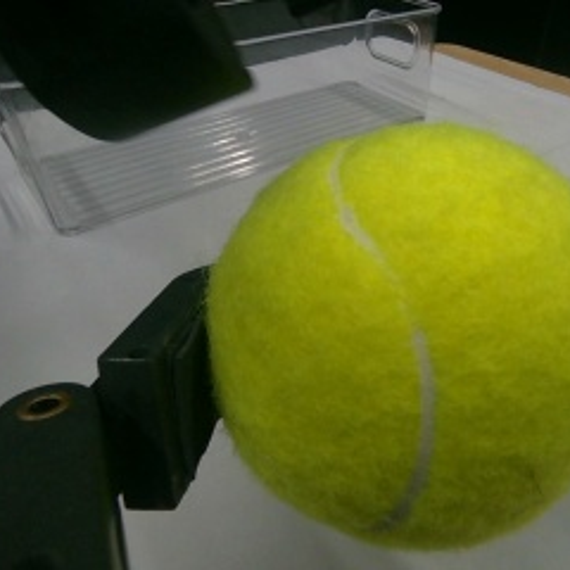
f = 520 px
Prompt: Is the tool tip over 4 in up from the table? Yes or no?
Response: no

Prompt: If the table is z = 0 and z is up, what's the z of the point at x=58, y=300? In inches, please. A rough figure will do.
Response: It's 0 in up.

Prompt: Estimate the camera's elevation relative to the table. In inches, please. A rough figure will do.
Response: It's 6 in up.

